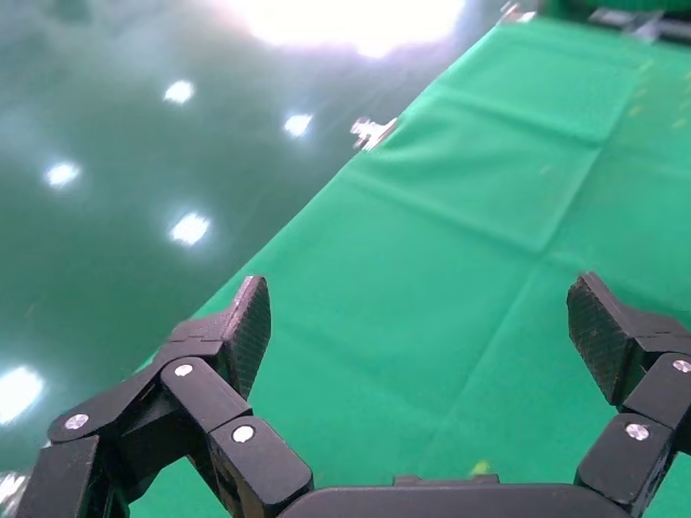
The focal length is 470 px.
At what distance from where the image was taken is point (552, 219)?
0.506 metres

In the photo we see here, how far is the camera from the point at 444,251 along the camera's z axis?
1.575 feet

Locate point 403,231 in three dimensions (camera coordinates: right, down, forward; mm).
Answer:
(62, -29, 500)

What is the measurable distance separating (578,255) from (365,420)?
0.282 m

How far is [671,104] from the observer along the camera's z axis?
629 millimetres

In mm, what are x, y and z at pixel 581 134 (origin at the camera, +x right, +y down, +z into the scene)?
(312, -166, 596)

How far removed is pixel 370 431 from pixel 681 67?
28.53 inches

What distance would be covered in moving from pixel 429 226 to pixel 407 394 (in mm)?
191

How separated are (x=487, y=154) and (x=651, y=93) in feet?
0.980

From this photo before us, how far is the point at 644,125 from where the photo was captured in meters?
0.602

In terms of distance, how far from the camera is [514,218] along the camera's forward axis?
50.9cm

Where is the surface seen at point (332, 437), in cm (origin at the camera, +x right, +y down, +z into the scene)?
(-1.0, 14.1, 37.0)

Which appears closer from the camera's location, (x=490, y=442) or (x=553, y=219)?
(x=490, y=442)

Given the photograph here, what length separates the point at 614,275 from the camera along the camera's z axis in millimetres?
455

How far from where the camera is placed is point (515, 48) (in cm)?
72.8

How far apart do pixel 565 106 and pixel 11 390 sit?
0.701 metres

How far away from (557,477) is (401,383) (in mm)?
140

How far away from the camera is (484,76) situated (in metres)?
0.680

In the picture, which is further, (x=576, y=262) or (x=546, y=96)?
(x=546, y=96)

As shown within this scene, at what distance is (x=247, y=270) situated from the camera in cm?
47.3
